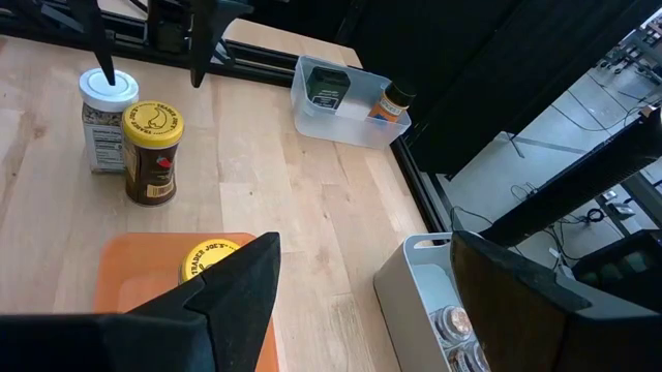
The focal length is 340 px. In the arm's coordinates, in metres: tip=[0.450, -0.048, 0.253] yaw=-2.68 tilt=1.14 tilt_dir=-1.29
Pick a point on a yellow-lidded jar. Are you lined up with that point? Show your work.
Yellow-lidded jar: at (212, 249)
Spot straight below the gripper: below the picture
Gap right in the picture ≈ -0.051 m
Gap up in the picture ≈ 0.069 m
Picture right, in the arm's axes = (cos(yaw), sin(yaw)) = (cos(-2.68), sin(-2.68)) = (-0.895, -0.445)
Picture up, in the arm's axes = (-sin(yaw), cos(yaw)) = (0.445, -0.895)
Move = gap right × picture right + gap up × picture up = -0.051 × (-0.895, -0.445) + 0.069 × (0.445, -0.895) = (0.076, -0.039) m
New position = tip + move = (0.450, -0.048) + (0.076, -0.039) = (0.526, -0.087) m
Distance to move = √(0.076² + (-0.039)²) = 0.085 m
Lined up (within 0.02 m)? 0.085 ≥ 0.02, so no
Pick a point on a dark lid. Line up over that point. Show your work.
Dark lid: at (400, 93)
Spot straight below the gripper: below the picture
Gap right in the picture ≈ 0.147 m
Gap up in the picture ≈ 0.386 m
Picture right, in the arm's axes = (cos(yaw), sin(yaw)) = (cos(-2.68), sin(-2.68)) = (-0.895, -0.445)
Picture up, in the arm's axes = (-sin(yaw), cos(yaw)) = (0.445, -0.895)
Move = gap right × picture right + gap up × picture up = 0.147 × (-0.895, -0.445) + 0.386 × (0.445, -0.895) = (0.040, -0.411) m
New position = tip + move = (0.450, -0.048) + (0.040, -0.411) = (0.490, -0.459) m
Distance to move = √(0.040² + (-0.411)²) = 0.413 m
Lined up already (within 0.02 m)? 0.413 ≥ 0.02, so no
